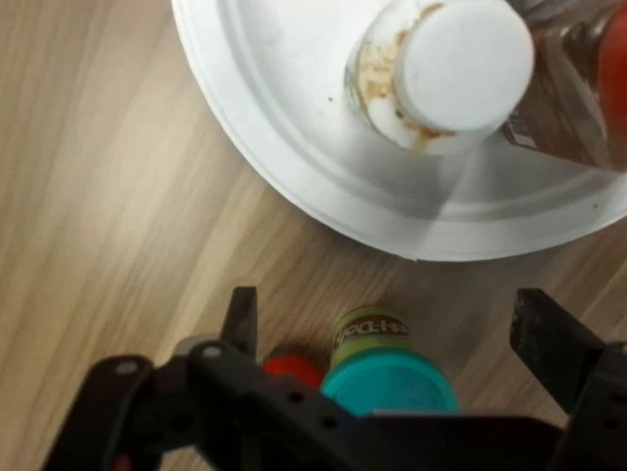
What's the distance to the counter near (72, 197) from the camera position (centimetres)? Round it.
About 21 cm.
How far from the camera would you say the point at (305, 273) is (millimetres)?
About 217 mm.
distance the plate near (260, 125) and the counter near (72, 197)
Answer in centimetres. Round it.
About 10 cm.
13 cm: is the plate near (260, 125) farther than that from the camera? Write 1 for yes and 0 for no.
1
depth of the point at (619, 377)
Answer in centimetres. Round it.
About 10 cm.
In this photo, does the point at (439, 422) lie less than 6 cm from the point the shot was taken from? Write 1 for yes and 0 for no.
0
